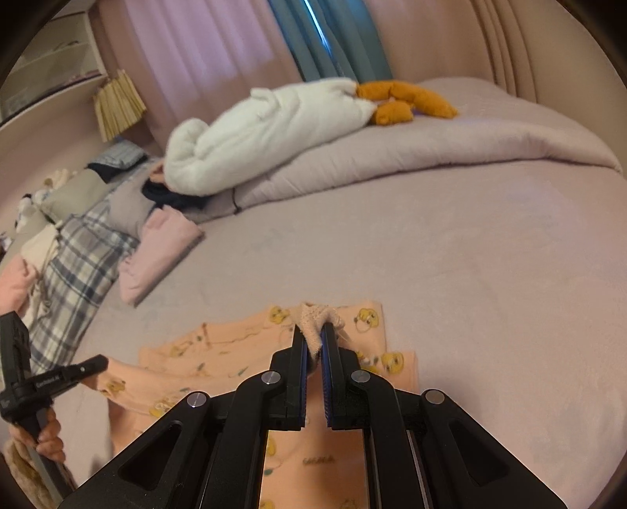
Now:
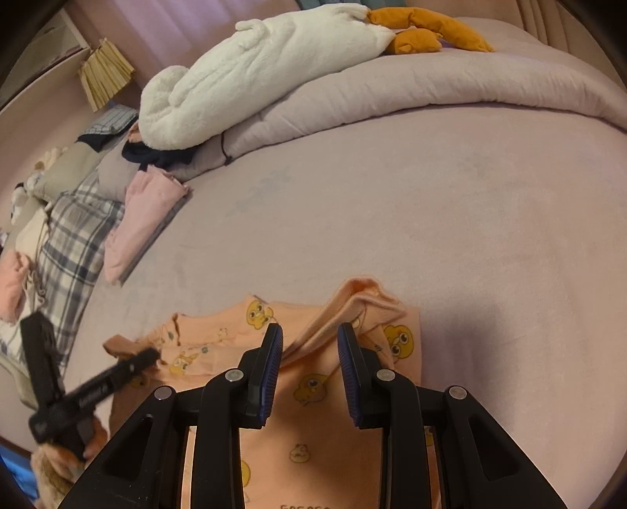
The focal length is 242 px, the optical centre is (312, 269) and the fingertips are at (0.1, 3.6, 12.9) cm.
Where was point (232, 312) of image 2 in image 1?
[259, 319]
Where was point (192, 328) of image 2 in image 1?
[222, 331]
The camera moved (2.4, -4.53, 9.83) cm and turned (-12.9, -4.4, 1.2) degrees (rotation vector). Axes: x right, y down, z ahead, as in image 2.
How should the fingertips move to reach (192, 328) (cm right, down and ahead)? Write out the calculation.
Match in image 1: (222, 331)
Lens distortion: too large to triangulate
Estimated depth ≈ 21.9 cm
Right of the camera ≈ -12.2 cm
Down from the camera ≈ 6.1 cm
Offset = (right, down, depth) − fingertips = (-12.2, 6.1, 21.9) − (0.1, 3.6, 12.9) = (-12.3, 2.5, 9.0) cm
If I closed now, would that point be between the fingertips? no
